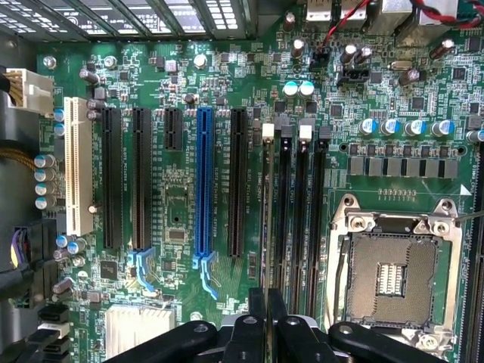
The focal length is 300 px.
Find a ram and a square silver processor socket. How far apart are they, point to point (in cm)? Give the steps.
Ram: pixel (268, 212), depth ~ 18.5 cm
Square silver processor socket: pixel (393, 272), depth ~ 18.2 cm
Difference in the image plane ~ 8.6 cm
Depth difference = 18.5 - 18.2 = 0.3 cm
Total distance = sqrt(difference in the image plane**2 + depth difference**2) = sqrt(8.6**2 + 0.3**2) = 8.6 cm
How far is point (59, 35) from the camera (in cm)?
18.3
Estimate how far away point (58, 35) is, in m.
0.18
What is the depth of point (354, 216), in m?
0.18
